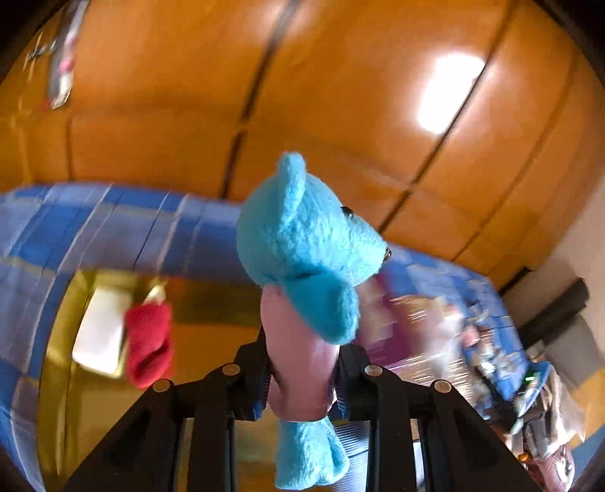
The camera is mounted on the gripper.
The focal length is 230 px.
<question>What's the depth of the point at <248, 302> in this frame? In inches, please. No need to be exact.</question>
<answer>About 11 inches.</answer>
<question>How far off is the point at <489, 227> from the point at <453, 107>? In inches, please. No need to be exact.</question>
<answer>About 19 inches.</answer>
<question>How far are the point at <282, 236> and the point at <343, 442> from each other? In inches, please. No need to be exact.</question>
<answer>About 10 inches.</answer>
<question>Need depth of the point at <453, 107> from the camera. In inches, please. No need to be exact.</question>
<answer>About 12 inches.</answer>
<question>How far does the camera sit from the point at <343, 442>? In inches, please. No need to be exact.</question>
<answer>About 8 inches.</answer>
